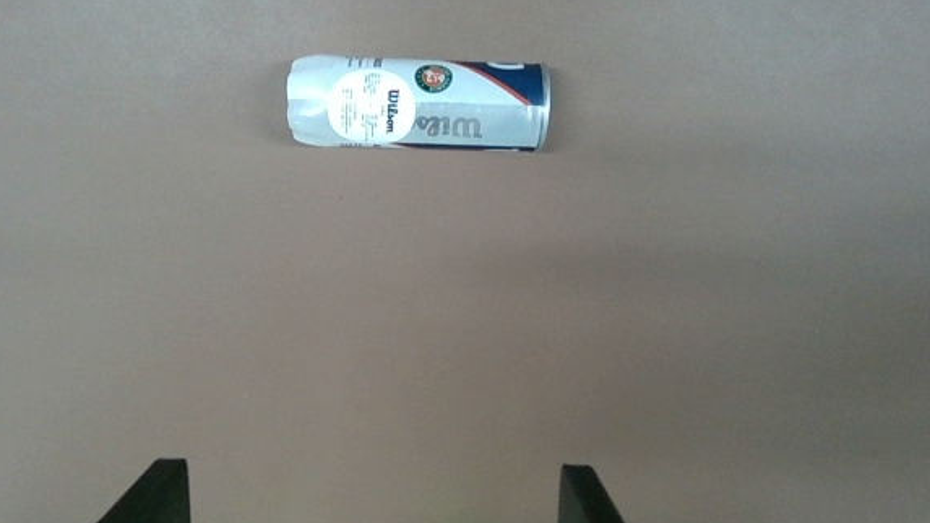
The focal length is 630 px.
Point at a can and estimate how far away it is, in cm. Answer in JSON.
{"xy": [348, 101], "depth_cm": 50.4}
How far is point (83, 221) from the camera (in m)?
0.61
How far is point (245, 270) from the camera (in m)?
0.62
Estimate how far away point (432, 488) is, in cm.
69.7
